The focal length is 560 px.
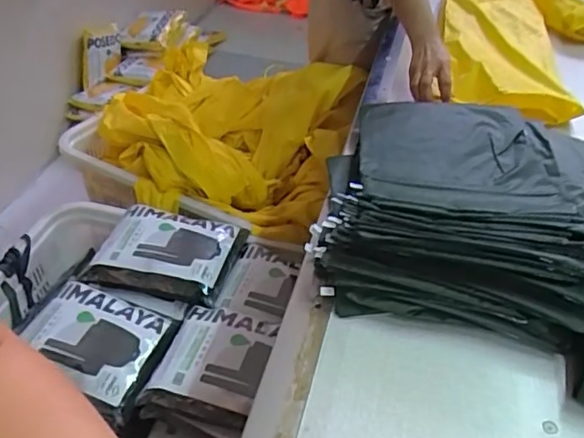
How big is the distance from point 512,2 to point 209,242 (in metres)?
0.96

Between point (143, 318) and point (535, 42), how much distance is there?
1.03 m

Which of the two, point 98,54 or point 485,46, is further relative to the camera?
point 98,54

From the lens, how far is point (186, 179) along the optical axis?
4.639 ft

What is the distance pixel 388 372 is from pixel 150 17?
2.27m

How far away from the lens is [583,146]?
0.91 metres

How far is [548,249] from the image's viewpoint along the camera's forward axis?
0.61 meters

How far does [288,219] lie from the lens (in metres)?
1.34

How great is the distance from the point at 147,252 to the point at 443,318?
74.1cm

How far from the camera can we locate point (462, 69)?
108.0cm

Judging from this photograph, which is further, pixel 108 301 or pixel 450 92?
pixel 108 301

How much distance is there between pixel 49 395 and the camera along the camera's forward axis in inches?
11.20

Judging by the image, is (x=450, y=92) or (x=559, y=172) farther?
(x=450, y=92)

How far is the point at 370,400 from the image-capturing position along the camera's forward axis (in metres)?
0.56

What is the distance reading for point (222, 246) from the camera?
1242 millimetres

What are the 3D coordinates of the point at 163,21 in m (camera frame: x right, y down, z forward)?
(-0.538, -0.827, 2.361)

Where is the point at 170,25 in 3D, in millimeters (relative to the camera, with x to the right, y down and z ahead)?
(-498, -793, 2309)

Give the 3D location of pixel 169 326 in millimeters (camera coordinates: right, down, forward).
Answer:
(-248, 219, 1142)

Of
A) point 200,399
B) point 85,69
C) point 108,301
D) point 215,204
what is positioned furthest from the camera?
point 85,69

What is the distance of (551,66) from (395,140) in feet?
1.75

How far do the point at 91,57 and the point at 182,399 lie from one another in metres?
1.56

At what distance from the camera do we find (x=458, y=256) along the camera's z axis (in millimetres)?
626

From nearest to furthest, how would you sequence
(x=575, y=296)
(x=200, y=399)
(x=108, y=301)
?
(x=575, y=296) < (x=200, y=399) < (x=108, y=301)
